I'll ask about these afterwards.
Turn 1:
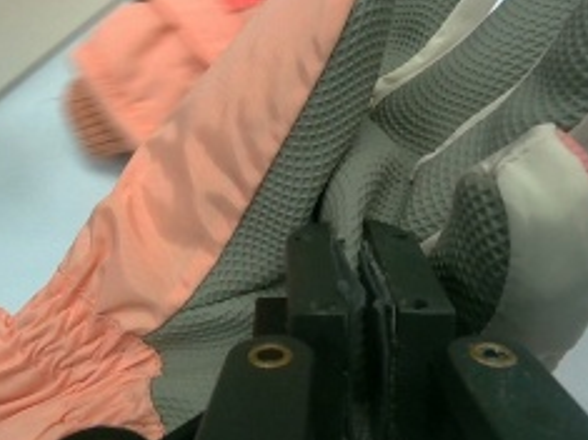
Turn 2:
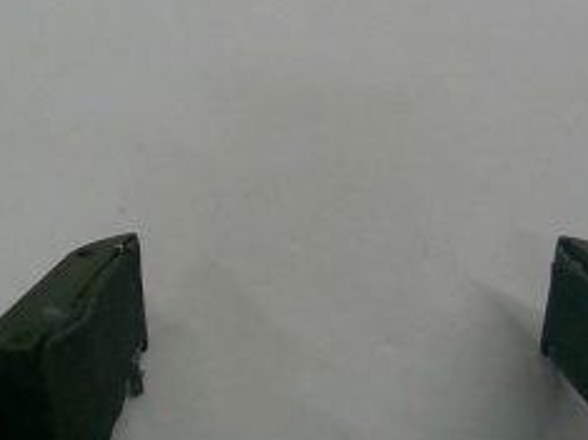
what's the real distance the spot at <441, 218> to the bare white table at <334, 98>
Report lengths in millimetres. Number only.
43
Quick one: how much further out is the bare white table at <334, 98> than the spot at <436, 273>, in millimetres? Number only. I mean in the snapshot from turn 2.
24
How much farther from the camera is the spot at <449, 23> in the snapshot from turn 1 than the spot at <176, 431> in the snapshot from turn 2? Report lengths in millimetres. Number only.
26
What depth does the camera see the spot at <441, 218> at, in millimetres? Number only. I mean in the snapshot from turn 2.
127
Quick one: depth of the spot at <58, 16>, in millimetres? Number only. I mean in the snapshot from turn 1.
323
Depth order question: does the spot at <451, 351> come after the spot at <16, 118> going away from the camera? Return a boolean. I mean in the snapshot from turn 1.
False
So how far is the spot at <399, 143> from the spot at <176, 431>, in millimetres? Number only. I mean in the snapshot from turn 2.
84
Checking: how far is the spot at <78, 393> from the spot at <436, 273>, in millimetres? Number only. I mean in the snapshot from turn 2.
79
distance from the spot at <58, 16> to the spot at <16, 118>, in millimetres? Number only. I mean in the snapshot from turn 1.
67
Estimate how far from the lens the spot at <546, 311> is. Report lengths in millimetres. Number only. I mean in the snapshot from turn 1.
84
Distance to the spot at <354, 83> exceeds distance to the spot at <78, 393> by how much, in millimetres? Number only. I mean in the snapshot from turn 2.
81
